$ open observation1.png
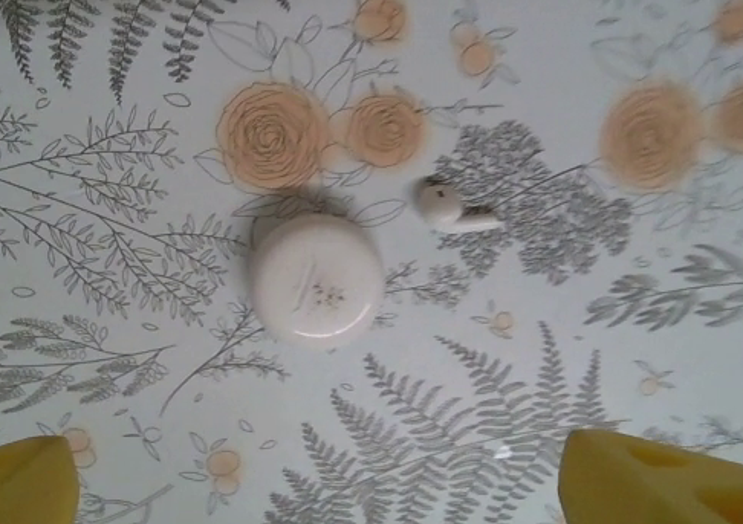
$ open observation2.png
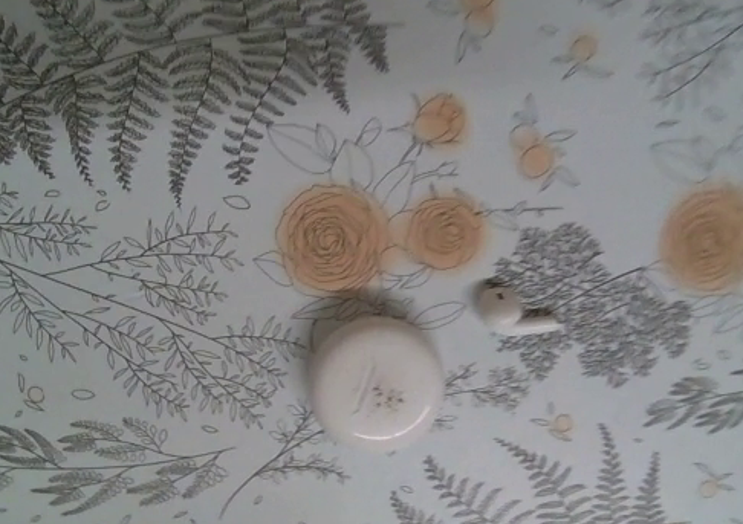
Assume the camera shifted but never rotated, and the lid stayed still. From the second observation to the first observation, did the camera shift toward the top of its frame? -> no
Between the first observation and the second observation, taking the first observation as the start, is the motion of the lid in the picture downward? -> yes
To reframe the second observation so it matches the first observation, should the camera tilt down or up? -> down
